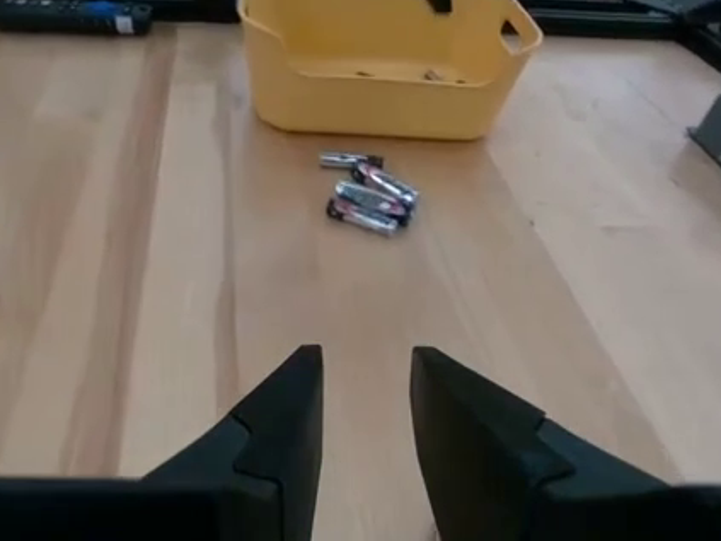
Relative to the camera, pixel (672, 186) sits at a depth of 41 cm.
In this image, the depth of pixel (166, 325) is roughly 26 cm.
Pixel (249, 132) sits 39 cm from the camera.
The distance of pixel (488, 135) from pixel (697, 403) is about 23 cm.
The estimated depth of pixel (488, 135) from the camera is 43 cm.
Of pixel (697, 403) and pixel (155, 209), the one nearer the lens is pixel (697, 403).
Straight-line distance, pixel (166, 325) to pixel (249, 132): 18 cm.
